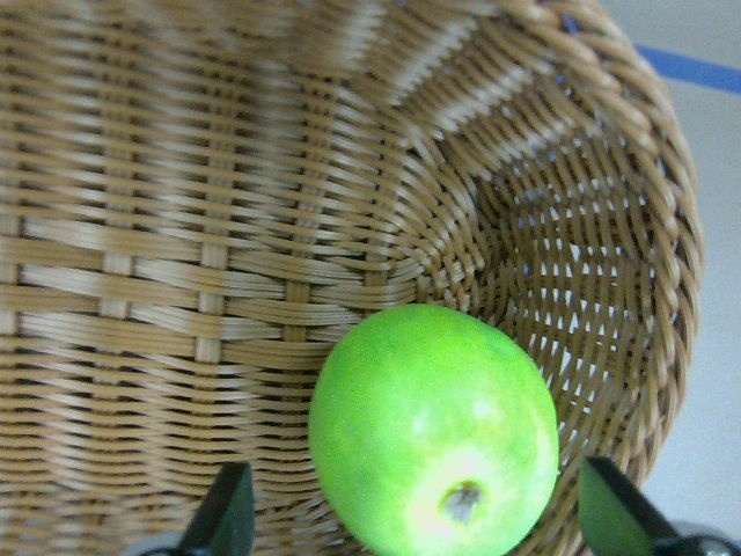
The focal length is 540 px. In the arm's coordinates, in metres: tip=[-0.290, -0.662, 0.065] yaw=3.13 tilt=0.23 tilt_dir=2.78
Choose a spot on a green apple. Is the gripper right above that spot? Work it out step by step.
Green apple: at (433, 428)
Going straight down, the gripper lands at: (412, 471)
Error right in the image ≈ 0.005 m
Error up in the image ≈ 0.015 m
Image right, in the arm's axes = (cos(yaw), sin(yaw)) = (cos(3.13), sin(3.13)) = (-1.000, 0.012)
Image up, in the arm's axes = (-sin(yaw), cos(yaw)) = (-0.012, -1.000)
Move = error right × image right + error up × image up = 0.005 × (-1.000, 0.012) + 0.015 × (-0.012, -1.000) = (-0.005, -0.015) m
Target = tip + move = (-0.290, -0.662) + (-0.005, -0.015) = (-0.295, -0.677) m
Length of the move = √((-0.005)² + (-0.015)²) = 0.016 m
Lined up (within 0.02 m)? 0.016 < 0.02, so yes
